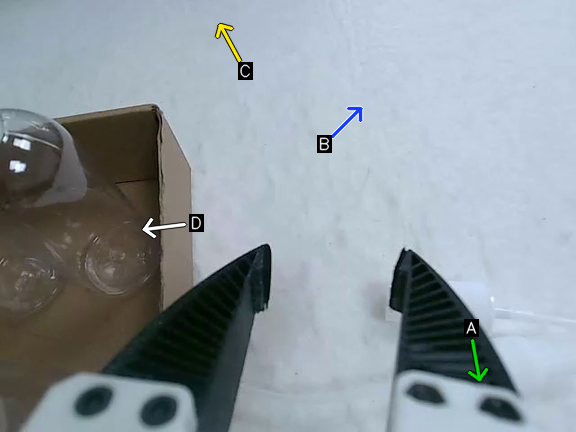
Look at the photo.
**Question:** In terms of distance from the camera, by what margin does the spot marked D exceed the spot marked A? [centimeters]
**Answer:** 13.1 centimetres farther.

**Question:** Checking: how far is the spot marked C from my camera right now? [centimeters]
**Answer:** That's 29.3 centimetres.

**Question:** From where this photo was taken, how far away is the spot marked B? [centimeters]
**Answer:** Close to 24.8 centimetres.

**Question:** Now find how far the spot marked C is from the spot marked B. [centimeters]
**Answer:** I get 12.6 centimetres.

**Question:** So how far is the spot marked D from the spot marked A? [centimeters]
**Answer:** About 17.9 centimetres apart.

